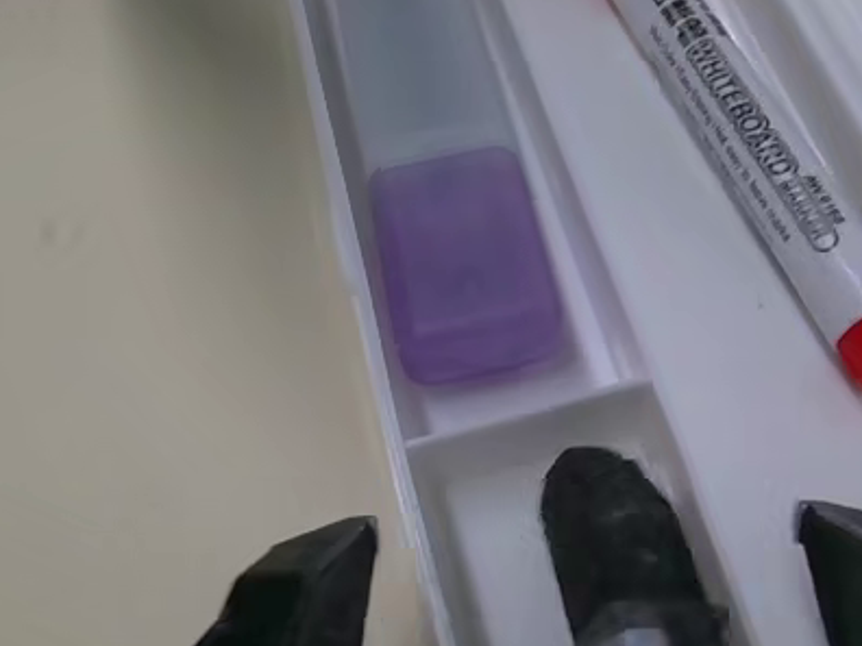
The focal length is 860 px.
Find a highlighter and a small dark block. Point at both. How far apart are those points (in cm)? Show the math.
Highlighter: at (445, 225), depth ~ 13.8 cm
Small dark block: at (634, 601), depth ~ 10.7 cm
Offset across the image ~ 6.1 cm
Depth offset = 13.8 - 10.7 = 3.1 cm
Total distance = sqrt(offset across the image**2 + depth offset**2) = sqrt(6.1**2 + 3.1**2) = 6.8 cm
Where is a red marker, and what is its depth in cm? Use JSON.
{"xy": [752, 151], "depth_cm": 14.4}
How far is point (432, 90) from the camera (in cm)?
15.6
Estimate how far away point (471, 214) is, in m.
0.139
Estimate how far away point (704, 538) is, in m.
0.127
